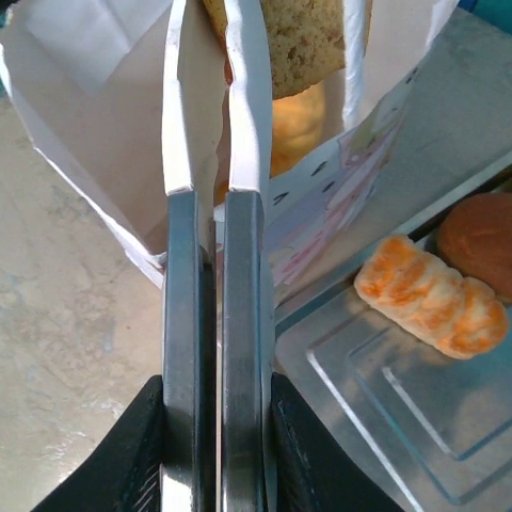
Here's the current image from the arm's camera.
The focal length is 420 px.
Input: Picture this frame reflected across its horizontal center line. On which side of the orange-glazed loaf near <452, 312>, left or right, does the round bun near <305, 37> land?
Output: left
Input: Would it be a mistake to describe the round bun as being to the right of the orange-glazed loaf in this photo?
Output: yes
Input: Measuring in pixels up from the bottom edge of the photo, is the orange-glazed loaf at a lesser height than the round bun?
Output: yes
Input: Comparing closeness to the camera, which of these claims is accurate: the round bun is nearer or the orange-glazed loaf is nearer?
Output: the round bun is nearer
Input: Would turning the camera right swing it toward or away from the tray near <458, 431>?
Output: toward
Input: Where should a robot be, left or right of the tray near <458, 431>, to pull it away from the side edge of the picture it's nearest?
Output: left
